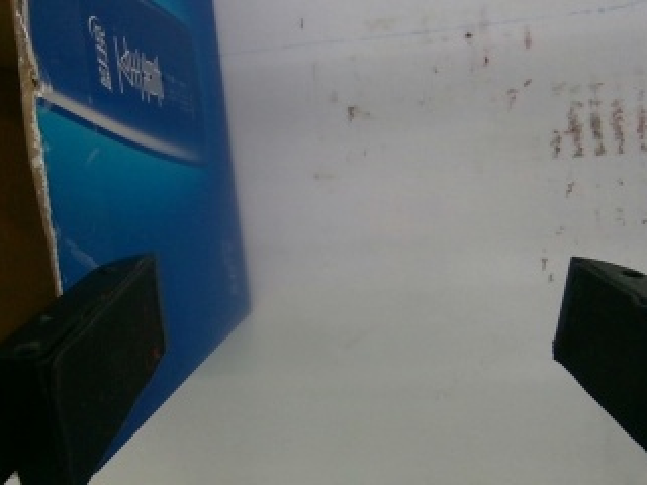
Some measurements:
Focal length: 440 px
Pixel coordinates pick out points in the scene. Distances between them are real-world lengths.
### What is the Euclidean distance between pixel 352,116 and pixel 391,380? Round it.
Approximately 0.17 metres.

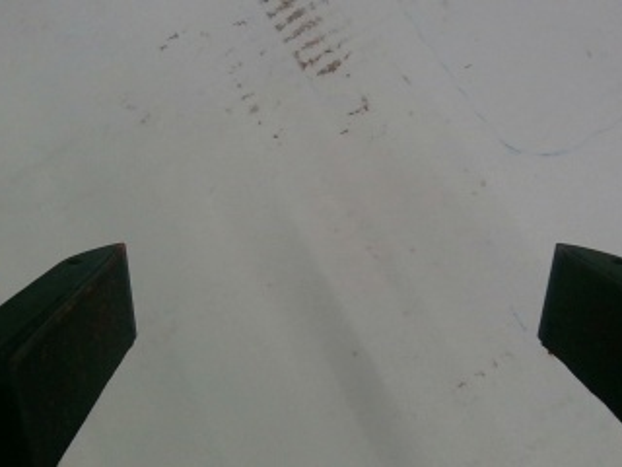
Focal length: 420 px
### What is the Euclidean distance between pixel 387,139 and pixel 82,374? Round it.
Approximately 0.22 metres.

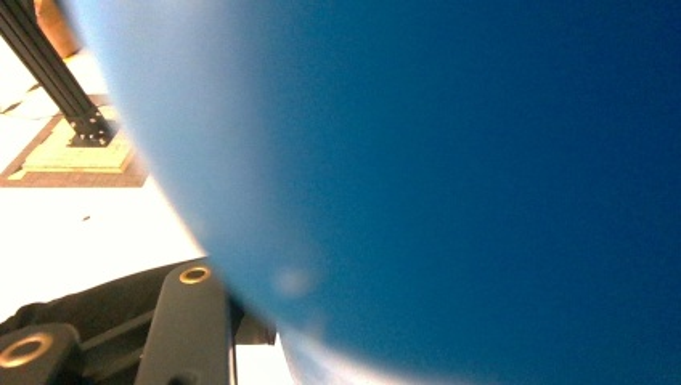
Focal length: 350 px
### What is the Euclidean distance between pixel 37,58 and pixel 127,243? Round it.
Approximately 0.72 metres.

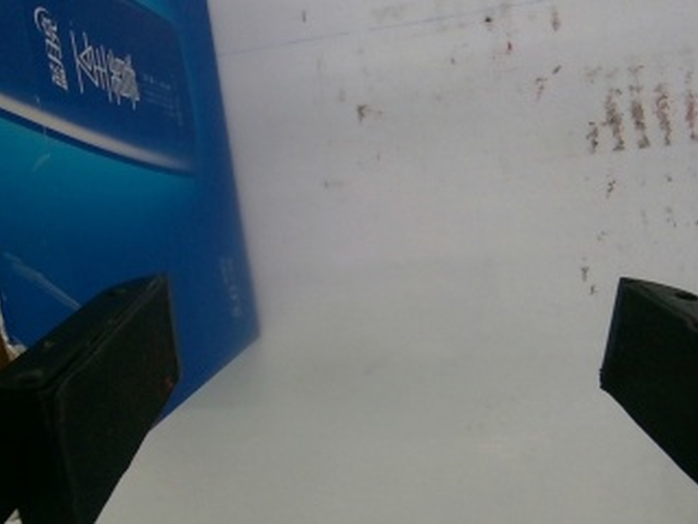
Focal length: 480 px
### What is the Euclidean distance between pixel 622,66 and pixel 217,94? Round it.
Approximately 0.21 metres.

